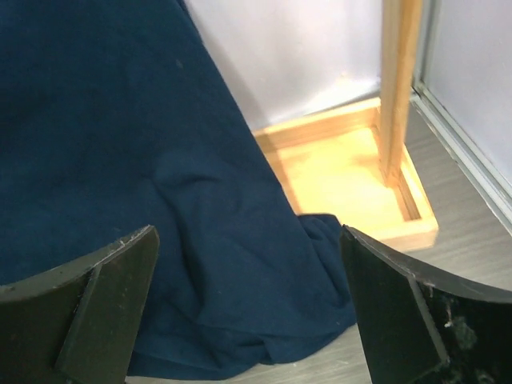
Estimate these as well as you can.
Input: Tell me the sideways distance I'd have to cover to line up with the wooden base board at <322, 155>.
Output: It's 122 mm right.
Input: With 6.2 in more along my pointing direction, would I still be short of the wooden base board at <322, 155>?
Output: yes
